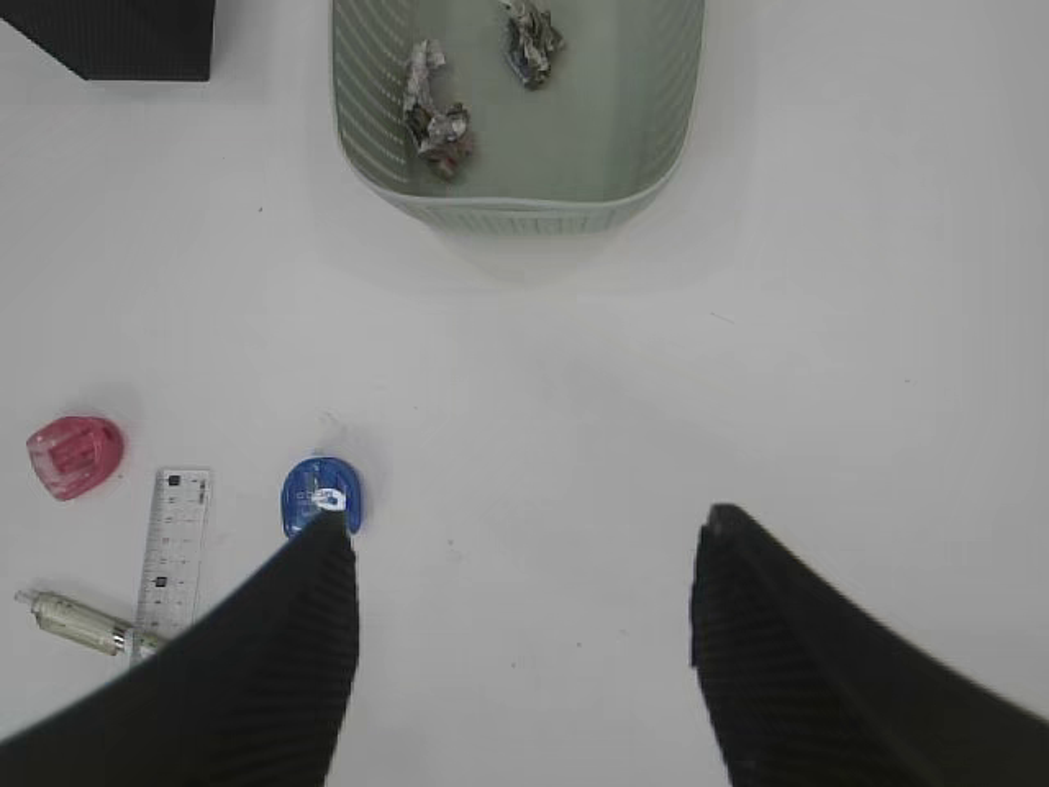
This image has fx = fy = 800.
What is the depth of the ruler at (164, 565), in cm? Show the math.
True size ~ 2.9 cm
Opposite edges: (144, 563), (199, 570)
Size in the image = sqrt((199 - 144)**2 + (570 - 563)**2) = 55 px
Depth = focal length * true size / size in the image = 800 * 2.9 / 55 = 42.2 cm
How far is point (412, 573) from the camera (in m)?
0.406
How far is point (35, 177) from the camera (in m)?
0.439
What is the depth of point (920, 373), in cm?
40.2
